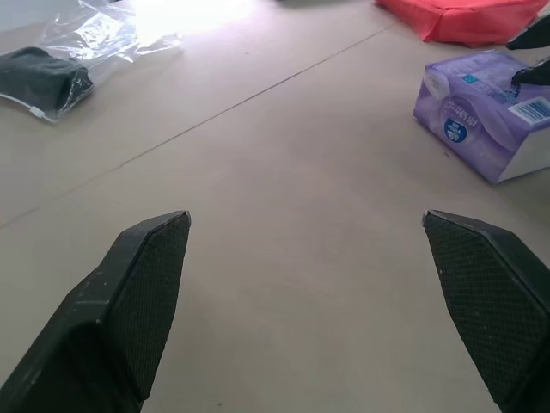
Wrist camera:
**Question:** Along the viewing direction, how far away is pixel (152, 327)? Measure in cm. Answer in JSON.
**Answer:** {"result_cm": 7}

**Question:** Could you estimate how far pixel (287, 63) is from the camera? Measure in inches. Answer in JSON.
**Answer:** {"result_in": 17}

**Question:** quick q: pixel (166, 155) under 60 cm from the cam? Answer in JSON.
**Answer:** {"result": true}

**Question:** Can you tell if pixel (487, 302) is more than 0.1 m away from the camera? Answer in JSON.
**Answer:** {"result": false}

